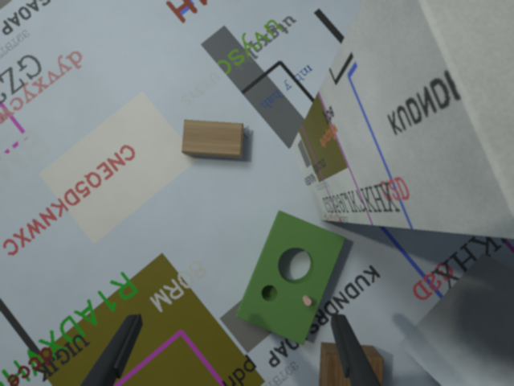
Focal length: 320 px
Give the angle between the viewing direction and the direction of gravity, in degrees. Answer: Approx. 4 degrees
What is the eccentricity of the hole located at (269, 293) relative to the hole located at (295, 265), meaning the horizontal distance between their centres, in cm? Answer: Approx. 3 centimeters
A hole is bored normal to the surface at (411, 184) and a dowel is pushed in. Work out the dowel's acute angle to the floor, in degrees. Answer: Approx. 0 degrees
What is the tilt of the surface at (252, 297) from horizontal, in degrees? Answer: Approx. 0 degrees
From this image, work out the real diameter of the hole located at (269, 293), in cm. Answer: Approx. 1 centimeter
